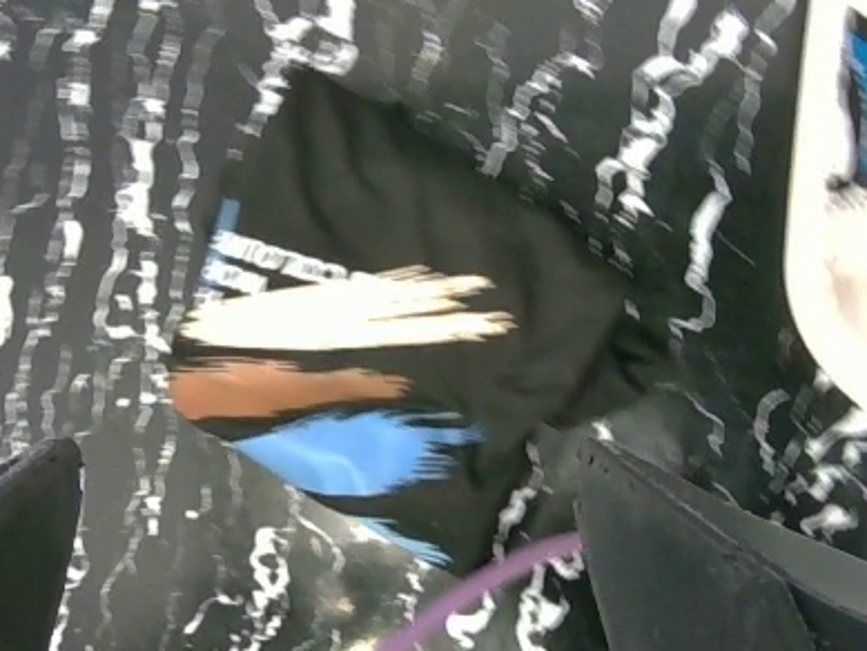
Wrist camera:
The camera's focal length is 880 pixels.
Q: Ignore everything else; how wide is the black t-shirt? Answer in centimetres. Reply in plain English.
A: Measured across, the black t-shirt comes to 21.2 centimeters.
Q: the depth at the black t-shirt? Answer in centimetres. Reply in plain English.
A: From the lens, the black t-shirt is about 47.0 centimeters away.
